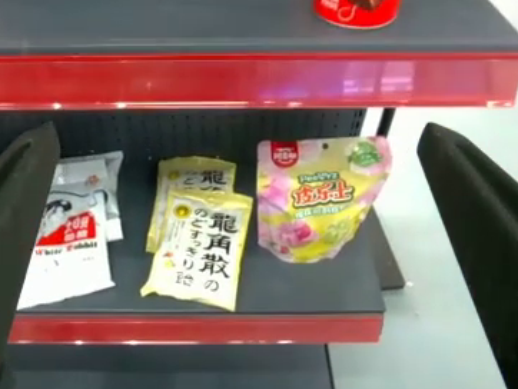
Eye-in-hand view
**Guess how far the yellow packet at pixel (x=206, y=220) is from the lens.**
0.73 m

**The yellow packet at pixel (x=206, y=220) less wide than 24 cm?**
yep

